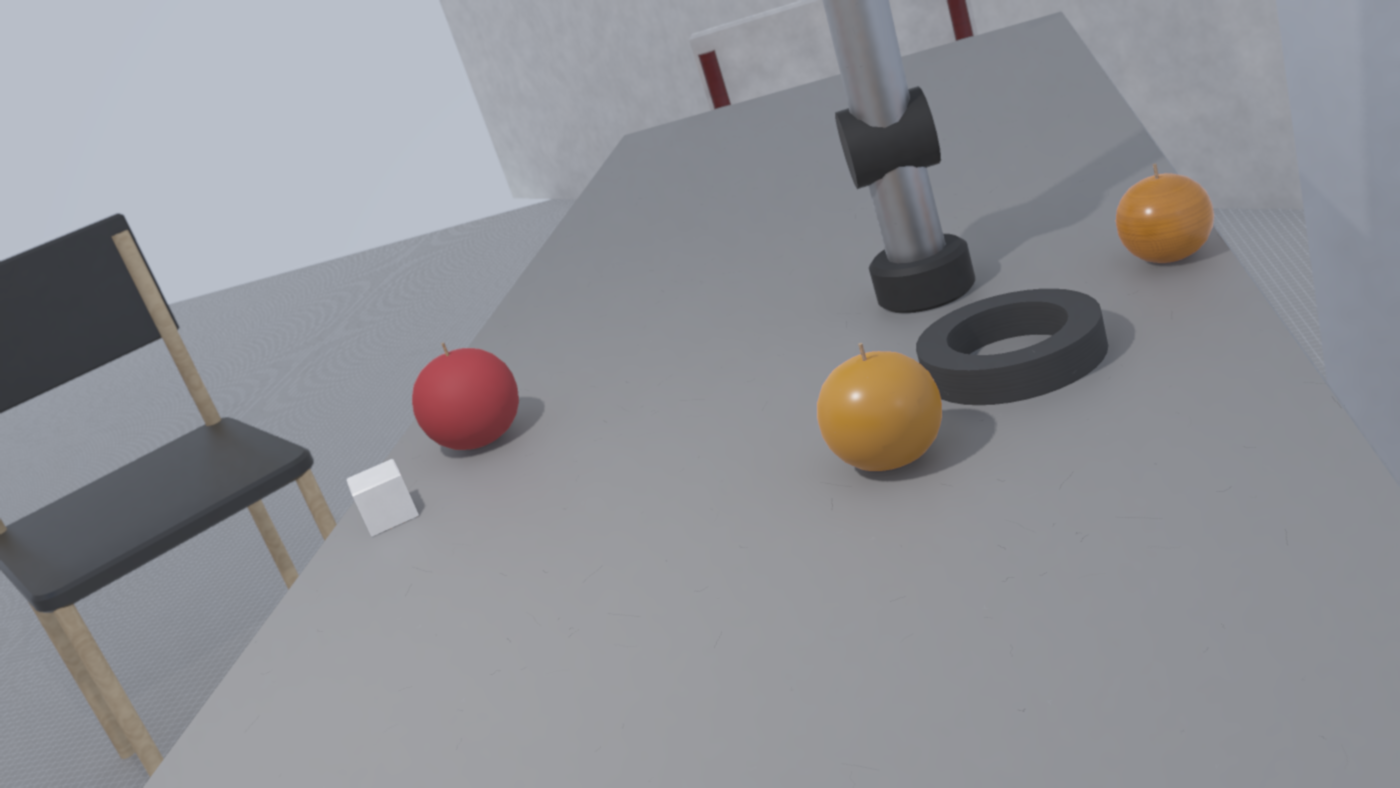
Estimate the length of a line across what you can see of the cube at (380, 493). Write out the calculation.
Real span: about 4.2 cm
Endpoints: (369, 469), (395, 526)
Span in the image = sqrt((395 - 369)^2 + (526 - 469)^2) = 63 px
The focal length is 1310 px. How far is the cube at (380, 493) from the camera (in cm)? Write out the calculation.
Depth = focal length * real span / span in the image = 1310 * 4.2 / 63 = 87.3 cm
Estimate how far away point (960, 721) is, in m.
0.538
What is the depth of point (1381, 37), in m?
1.346
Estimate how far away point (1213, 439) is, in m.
0.675
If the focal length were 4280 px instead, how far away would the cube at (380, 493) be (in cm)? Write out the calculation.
Depth = focal length * real span / span in the image = 4280 * 4.2 / 63 = 285.3 cm
